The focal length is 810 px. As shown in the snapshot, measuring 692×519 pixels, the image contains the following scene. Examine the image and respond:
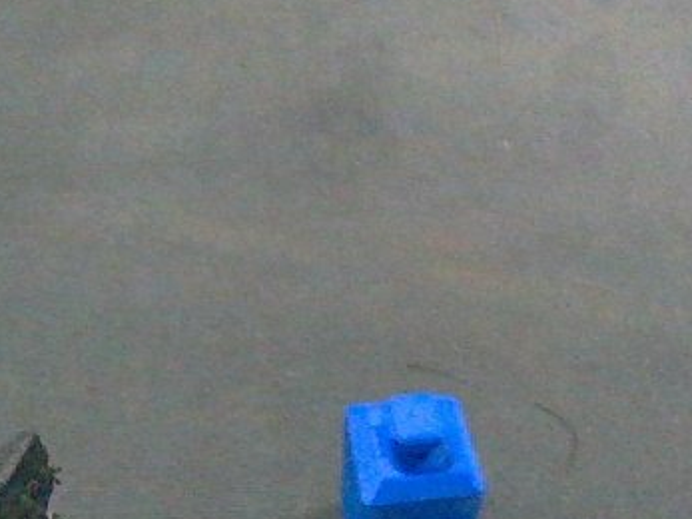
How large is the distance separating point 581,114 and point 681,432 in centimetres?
33.2

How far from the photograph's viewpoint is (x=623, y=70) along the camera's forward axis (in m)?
0.73

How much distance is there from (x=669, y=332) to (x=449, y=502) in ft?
0.75

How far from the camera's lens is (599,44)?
773mm

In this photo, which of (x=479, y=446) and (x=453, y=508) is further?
(x=479, y=446)

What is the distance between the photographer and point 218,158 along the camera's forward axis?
1.927ft

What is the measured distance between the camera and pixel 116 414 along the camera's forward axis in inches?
15.53

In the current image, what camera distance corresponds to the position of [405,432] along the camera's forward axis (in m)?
0.28

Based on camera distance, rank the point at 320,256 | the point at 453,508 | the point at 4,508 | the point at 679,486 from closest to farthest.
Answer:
1. the point at 4,508
2. the point at 453,508
3. the point at 679,486
4. the point at 320,256

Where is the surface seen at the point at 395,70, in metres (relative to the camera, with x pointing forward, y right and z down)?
(0.713, 0.043, -0.164)

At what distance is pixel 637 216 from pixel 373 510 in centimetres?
34.6

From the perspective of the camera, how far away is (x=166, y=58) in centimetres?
71.6

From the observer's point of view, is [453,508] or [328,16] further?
[328,16]

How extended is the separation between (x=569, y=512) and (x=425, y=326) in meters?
0.13

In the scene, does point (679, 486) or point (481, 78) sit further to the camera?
point (481, 78)

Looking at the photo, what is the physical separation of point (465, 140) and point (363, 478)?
0.38 meters

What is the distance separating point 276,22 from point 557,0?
0.985ft

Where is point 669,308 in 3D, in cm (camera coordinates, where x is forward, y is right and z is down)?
(47.2, 18.8, 2.9)

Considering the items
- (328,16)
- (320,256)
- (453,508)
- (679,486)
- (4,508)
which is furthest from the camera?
(328,16)

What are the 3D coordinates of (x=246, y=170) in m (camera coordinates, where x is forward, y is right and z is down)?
(0.576, -0.071, -0.063)

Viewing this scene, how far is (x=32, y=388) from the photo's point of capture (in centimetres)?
40.6

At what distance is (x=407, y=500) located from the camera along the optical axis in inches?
11.10

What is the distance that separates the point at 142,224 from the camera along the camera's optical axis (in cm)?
52.1
